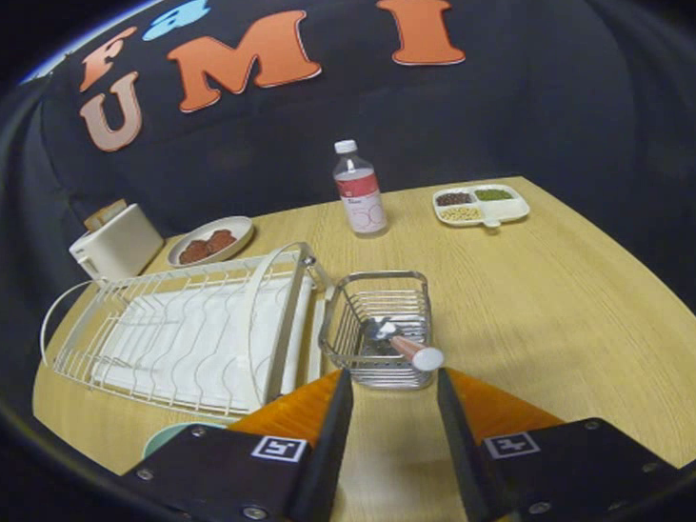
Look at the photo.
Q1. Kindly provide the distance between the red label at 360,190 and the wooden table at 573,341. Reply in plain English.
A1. The Euclidean distance from the red label at 360,190 to the wooden table at 573,341 measures 0.366 metres.

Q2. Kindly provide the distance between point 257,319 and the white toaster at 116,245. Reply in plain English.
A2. The Euclidean distance from point 257,319 to the white toaster at 116,245 measures 0.455 metres.

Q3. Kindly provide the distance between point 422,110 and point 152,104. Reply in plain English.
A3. The Euclidean distance from point 422,110 to point 152,104 measures 0.740 metres.

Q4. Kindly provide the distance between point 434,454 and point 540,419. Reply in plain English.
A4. The Euclidean distance from point 434,454 to point 540,419 measures 0.159 metres.

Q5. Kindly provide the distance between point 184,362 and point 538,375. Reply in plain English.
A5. The Euclidean distance from point 184,362 to point 538,375 measures 0.416 metres.

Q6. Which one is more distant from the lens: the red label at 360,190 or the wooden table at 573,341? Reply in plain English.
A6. Of the red label at 360,190 and the wooden table at 573,341, the more distant from the viewpoint is the red label.

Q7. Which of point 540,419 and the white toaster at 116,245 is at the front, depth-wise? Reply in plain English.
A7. Weighing point 540,419 against the white toaster at 116,245 for camera distance, the nearer is point 540,419.

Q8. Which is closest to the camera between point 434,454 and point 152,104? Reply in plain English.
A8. Checking point 434,454 against point 152,104, the one with less depth is point 434,454.

